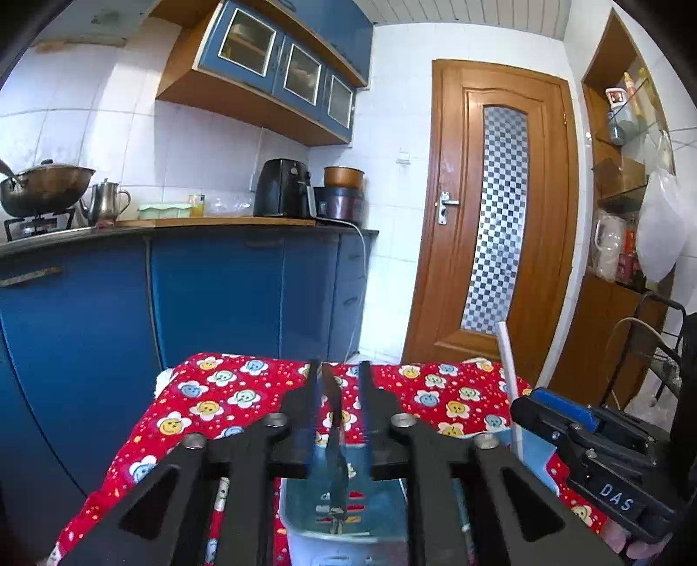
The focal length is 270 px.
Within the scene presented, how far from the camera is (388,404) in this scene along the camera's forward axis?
0.088m

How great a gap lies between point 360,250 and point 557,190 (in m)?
1.158

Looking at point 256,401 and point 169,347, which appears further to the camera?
point 169,347

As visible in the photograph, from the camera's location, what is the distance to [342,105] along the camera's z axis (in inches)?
49.88

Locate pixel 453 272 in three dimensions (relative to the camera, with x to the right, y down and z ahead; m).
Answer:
(0.593, -0.140, 1.350)

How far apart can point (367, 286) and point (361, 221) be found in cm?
38.9

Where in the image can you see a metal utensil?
(333, 418)

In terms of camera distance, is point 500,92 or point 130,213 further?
point 500,92

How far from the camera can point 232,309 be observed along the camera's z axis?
0.725 meters

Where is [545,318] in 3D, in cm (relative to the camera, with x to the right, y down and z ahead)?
(110.1, 11.1, 115.6)

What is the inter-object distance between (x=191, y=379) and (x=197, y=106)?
1.147 m

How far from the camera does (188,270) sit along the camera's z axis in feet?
1.850

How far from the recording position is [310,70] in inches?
37.68

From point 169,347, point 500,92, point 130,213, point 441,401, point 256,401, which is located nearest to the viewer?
point 256,401

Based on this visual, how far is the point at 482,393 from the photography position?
36.2cm

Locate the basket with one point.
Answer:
[300, 513]

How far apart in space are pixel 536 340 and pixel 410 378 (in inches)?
49.44

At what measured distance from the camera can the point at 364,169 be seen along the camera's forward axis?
1476mm

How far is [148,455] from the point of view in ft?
0.583
